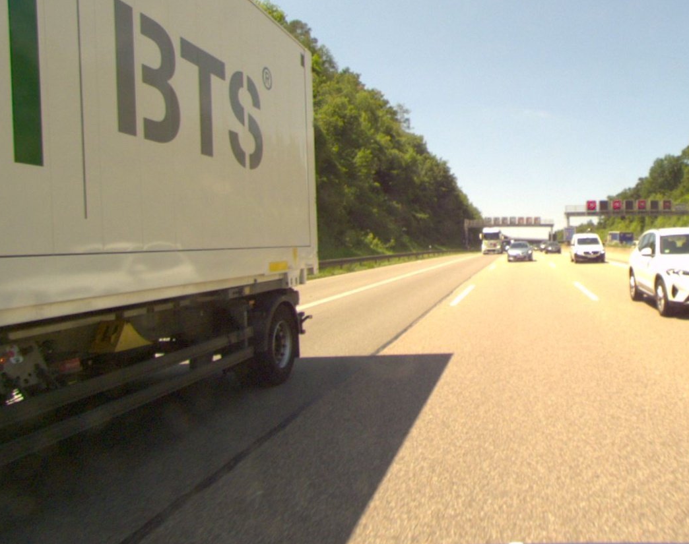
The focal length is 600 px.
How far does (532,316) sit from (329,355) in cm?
479

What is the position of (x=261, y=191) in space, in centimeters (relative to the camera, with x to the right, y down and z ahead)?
(-73, -84, 665)

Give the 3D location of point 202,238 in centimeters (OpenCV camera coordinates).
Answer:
(-105, -29, 550)

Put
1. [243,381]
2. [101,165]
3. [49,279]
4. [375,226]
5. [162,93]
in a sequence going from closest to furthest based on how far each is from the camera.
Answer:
1. [49,279]
2. [101,165]
3. [162,93]
4. [243,381]
5. [375,226]

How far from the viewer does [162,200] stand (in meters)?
5.01

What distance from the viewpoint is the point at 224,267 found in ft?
19.3

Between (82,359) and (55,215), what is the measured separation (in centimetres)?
152

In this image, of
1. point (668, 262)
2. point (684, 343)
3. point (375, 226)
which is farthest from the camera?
point (375, 226)

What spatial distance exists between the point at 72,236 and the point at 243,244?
2.16 m

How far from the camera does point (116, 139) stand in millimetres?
4523

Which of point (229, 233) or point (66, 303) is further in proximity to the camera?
point (229, 233)

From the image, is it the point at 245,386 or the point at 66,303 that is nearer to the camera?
the point at 66,303

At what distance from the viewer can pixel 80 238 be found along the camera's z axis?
4.22 metres

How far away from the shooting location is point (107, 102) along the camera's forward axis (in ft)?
14.5

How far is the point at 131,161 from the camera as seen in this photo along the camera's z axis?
183 inches

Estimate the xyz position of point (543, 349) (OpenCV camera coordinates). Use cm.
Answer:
(300, 117, 859)

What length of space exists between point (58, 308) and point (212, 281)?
67.6 inches

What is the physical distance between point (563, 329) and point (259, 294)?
593cm

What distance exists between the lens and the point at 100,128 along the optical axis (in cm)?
438

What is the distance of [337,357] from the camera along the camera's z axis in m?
9.32

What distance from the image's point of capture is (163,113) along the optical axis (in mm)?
4987

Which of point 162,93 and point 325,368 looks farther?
point 325,368

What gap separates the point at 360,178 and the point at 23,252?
65.9 m
